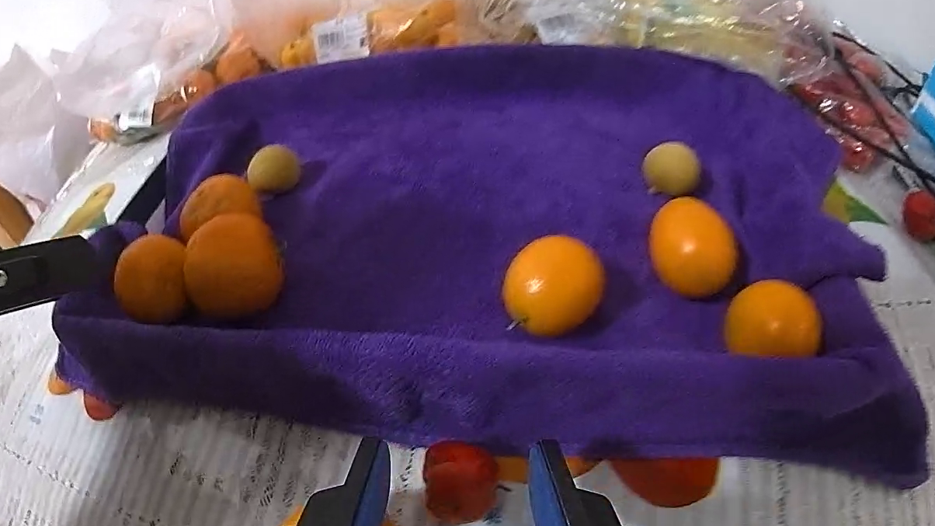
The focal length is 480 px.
I'd like to know the width of the small red fruit. Approximately 2.0 centimeters
